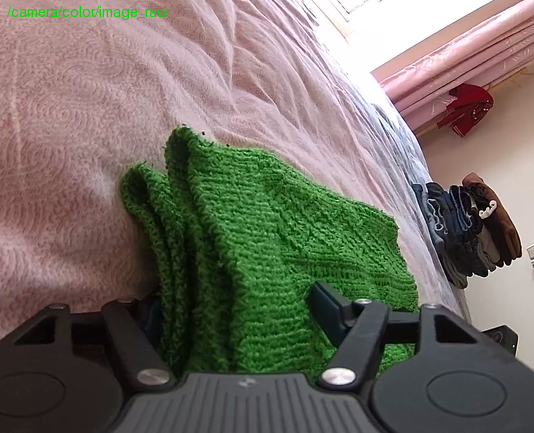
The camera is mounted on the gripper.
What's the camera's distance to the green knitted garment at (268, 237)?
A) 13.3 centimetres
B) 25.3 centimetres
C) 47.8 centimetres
A)
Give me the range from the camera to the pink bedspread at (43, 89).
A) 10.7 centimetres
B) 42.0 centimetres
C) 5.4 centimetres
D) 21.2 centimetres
A)
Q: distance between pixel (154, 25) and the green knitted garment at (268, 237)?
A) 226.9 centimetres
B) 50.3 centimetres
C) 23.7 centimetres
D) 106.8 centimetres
C)
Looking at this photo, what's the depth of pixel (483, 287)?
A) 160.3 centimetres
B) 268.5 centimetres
A)
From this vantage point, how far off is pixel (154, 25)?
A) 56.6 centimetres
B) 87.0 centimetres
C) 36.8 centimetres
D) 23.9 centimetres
D)
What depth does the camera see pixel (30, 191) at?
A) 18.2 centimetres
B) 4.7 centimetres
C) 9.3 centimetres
C)
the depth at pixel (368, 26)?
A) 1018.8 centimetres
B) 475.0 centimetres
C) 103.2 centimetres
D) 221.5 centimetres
D)
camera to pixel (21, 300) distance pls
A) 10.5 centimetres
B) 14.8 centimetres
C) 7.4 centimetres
C)
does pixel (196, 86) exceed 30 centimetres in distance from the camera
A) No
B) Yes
A)
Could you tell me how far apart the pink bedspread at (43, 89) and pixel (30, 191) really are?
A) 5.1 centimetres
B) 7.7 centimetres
A)
